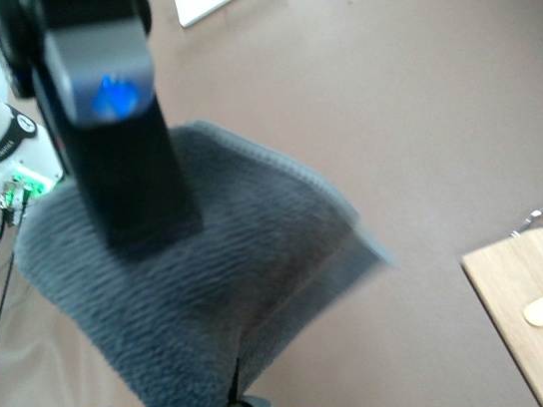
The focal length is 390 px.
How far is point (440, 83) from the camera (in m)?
0.553
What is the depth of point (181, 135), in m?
0.129
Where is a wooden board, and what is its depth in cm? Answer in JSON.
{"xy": [511, 273], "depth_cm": 42.9}
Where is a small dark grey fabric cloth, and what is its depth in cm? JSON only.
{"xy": [172, 314], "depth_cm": 11.3}
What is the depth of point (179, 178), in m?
0.111
